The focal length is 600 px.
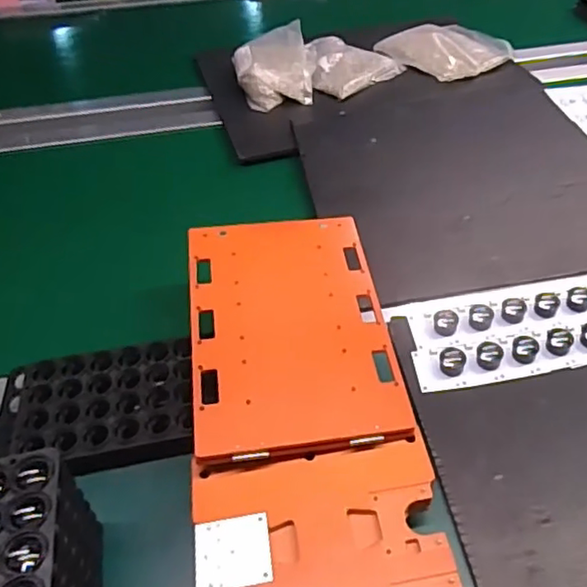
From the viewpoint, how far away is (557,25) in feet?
4.252

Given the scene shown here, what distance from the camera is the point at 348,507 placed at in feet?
1.360

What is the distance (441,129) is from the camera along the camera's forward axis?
0.785 m

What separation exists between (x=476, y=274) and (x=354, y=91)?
38.4cm

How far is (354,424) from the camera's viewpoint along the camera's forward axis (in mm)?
442

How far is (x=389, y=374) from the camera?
46.9cm

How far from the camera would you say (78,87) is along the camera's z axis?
1299 mm

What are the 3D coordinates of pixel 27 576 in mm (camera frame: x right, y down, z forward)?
(-139, 148, 332)

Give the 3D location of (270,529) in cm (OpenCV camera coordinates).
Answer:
(-1.5, 15.7, 40.9)

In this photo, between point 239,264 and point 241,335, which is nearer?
point 241,335

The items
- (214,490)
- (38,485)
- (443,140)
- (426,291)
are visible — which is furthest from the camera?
(443,140)

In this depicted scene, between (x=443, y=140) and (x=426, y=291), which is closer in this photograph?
(x=426, y=291)

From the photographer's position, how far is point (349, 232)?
573mm

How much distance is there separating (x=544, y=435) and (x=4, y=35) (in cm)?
120.7

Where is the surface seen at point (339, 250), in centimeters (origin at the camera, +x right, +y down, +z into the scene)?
(4.3, -4.1, 55.5)

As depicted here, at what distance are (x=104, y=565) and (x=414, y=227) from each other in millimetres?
433

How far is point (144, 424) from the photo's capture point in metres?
0.483

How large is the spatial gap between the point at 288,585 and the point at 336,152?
523mm

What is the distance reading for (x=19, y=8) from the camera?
1.169 m

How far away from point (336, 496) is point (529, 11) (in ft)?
4.205

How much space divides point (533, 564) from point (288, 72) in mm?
699

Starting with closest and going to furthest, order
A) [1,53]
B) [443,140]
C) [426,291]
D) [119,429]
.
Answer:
[119,429] < [426,291] < [443,140] < [1,53]

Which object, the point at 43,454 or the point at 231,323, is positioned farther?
the point at 231,323
